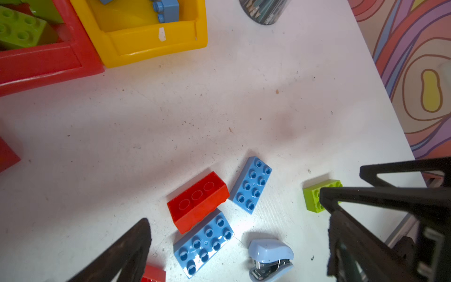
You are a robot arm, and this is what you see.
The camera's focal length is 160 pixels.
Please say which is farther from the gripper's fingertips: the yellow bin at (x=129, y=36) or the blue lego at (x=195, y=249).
yellow bin
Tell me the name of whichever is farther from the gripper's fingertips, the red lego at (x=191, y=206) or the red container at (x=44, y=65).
red container
